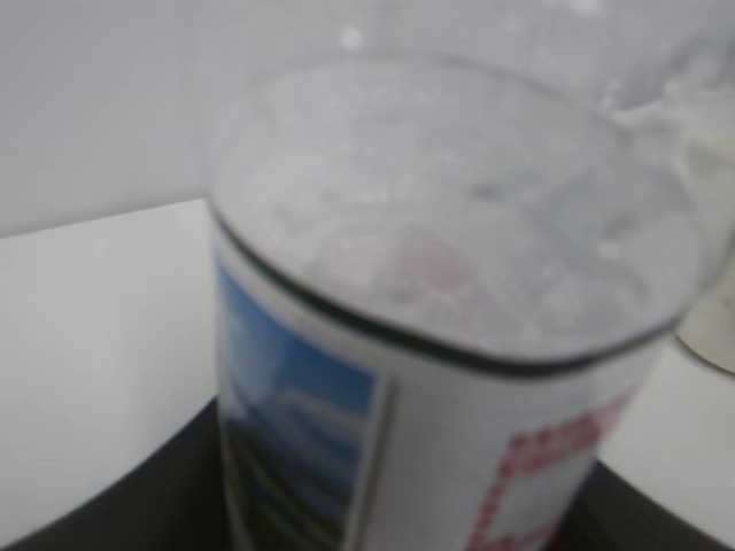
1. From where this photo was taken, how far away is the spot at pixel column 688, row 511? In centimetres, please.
18.9 cm
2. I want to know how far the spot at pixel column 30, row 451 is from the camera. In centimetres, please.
19.3 cm
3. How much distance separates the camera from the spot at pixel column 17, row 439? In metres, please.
0.198 m
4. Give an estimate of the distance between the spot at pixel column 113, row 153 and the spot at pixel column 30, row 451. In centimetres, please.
17.3 cm
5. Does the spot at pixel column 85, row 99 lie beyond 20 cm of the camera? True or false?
True
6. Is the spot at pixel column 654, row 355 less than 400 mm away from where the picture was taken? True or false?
True
